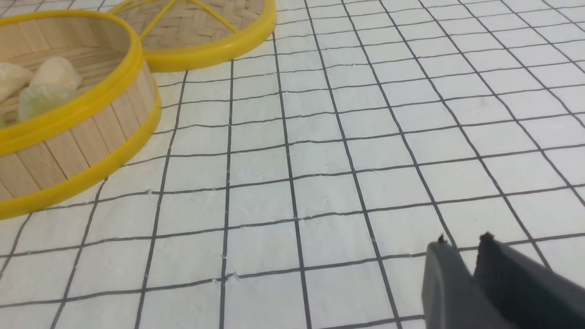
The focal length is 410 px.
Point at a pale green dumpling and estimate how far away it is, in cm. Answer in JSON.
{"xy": [43, 97], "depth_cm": 31.7}
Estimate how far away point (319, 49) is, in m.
0.45
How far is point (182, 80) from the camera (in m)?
0.42
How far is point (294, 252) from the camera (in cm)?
26.2
